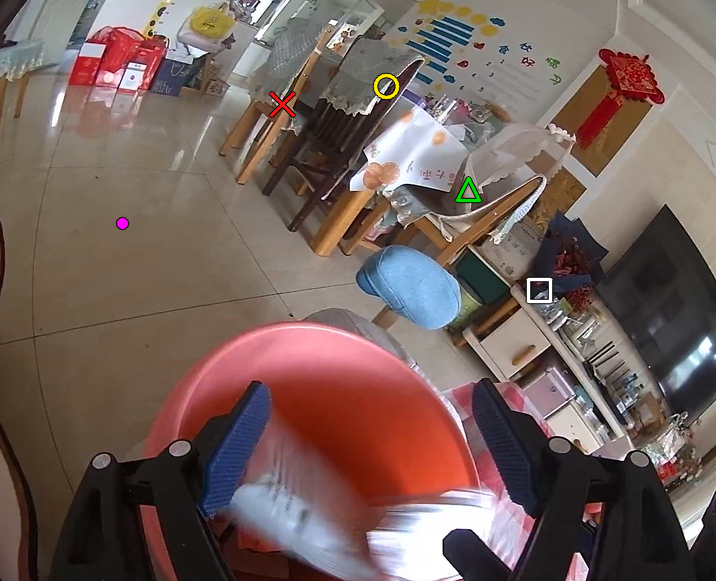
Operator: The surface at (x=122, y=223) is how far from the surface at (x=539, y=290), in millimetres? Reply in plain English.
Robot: The straight-line distance between the surface at (x=539, y=290) and the surface at (x=122, y=223) is 1781 millimetres.
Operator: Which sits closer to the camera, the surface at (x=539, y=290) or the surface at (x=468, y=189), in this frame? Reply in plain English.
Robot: In this photo, of the surface at (x=539, y=290) and the surface at (x=468, y=189), the one closer to the camera is the surface at (x=468, y=189).
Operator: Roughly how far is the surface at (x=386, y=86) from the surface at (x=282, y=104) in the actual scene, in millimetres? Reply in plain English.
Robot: Measured point to point, the surface at (x=386, y=86) and the surface at (x=282, y=104) are 569 millimetres apart.
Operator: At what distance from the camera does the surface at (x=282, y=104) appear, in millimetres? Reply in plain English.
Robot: The surface at (x=282, y=104) lies at roughly 1220 millimetres from the camera.
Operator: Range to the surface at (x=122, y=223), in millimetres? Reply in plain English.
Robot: Relative to the camera, the surface at (x=122, y=223) sits at a depth of 820 millimetres.
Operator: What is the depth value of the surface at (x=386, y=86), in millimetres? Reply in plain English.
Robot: Measured from the camera, the surface at (x=386, y=86) is 908 millimetres away.
